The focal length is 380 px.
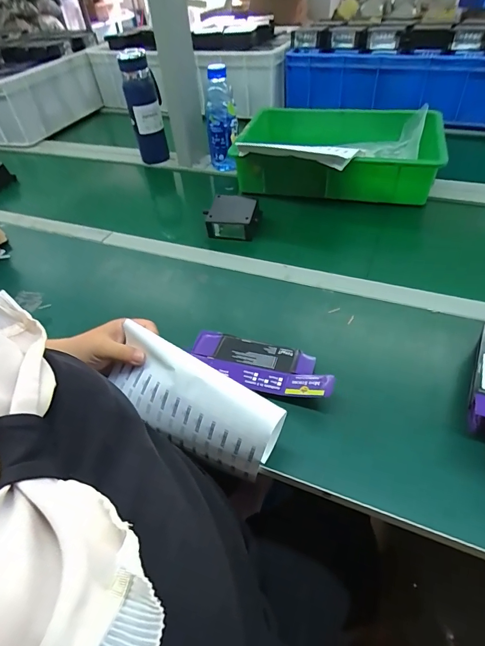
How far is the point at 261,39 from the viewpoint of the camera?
1.190 meters

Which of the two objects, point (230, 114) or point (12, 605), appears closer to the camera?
point (12, 605)

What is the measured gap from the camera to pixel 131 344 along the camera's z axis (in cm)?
43.8

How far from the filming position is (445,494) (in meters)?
0.367

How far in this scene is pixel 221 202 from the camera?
707mm

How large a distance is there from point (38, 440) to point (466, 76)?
1.169m

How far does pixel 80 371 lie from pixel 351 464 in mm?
284

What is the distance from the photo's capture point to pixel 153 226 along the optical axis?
113.7 cm

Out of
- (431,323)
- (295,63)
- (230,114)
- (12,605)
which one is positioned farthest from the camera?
(295,63)

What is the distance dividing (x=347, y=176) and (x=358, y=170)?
0.024 metres

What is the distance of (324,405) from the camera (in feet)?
1.467

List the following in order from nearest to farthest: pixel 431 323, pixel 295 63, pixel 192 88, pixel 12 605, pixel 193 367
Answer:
1. pixel 12 605
2. pixel 193 367
3. pixel 431 323
4. pixel 192 88
5. pixel 295 63

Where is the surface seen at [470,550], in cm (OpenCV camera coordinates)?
(20.4, 20.4, 33.7)

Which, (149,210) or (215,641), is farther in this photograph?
(149,210)

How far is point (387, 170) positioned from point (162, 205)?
62.9 centimetres

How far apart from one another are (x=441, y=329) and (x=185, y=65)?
2.681ft

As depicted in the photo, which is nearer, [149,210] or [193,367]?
[193,367]

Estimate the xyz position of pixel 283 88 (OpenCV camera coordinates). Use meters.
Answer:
(0.124, -0.715, 1.142)

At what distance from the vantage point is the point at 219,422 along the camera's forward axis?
37.9 cm

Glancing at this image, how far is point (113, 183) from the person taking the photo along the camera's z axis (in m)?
1.077

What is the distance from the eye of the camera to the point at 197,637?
229 mm

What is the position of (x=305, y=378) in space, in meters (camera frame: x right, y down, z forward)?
(0.074, 0.066, 0.447)

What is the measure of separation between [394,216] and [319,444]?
536 mm
